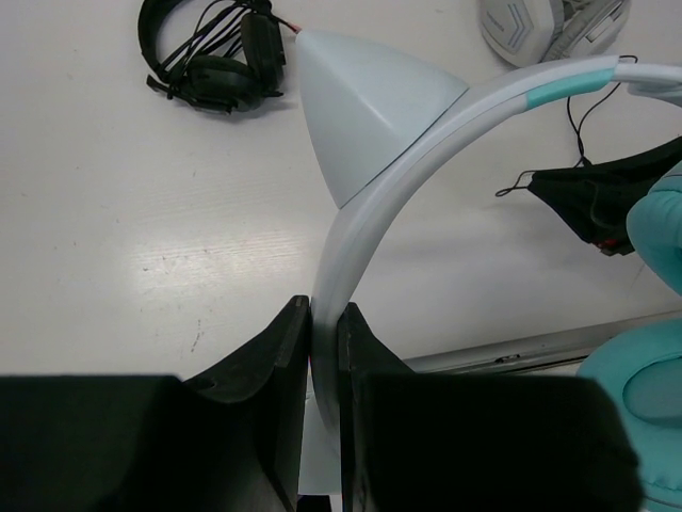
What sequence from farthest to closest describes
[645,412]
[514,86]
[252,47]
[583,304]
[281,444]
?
[583,304] > [252,47] > [645,412] > [514,86] > [281,444]

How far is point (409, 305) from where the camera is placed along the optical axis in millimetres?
536

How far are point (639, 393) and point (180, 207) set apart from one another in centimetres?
48.7

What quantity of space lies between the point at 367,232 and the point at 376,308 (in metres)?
0.424

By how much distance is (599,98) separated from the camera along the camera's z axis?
572mm

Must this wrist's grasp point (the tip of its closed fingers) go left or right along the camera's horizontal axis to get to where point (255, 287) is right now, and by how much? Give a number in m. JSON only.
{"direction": "left", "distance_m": 0.100}

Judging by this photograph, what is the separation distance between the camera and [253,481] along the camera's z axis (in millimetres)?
66

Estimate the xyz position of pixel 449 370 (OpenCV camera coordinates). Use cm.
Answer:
(13.9, 14.2, 53.8)

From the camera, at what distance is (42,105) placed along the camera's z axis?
1.660ft

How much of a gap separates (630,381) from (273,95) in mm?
455

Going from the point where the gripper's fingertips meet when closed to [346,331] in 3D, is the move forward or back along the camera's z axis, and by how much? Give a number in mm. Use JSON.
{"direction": "back", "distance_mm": 39}

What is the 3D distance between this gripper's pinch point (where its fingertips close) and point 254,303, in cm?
38.5

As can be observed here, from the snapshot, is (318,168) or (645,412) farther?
(318,168)

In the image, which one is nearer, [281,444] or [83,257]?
[281,444]

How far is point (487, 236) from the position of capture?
1.801 ft

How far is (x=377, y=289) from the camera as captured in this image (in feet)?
1.751

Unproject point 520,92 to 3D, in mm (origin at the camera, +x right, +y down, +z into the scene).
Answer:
(45, -42, 104)

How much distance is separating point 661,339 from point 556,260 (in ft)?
1.364

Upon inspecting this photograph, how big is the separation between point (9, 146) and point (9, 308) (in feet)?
0.640

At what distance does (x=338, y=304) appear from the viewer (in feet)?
0.410

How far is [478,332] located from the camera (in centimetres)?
54.3

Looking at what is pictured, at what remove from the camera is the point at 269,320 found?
0.520m

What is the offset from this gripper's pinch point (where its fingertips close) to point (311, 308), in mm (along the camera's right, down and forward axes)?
(-3, -1, -18)

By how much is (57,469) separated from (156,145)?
55.2 cm

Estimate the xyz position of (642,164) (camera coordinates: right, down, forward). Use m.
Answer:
(0.252, -0.080, 0.347)

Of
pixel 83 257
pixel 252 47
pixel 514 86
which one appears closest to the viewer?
pixel 514 86

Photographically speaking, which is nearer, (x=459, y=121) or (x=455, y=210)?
(x=459, y=121)
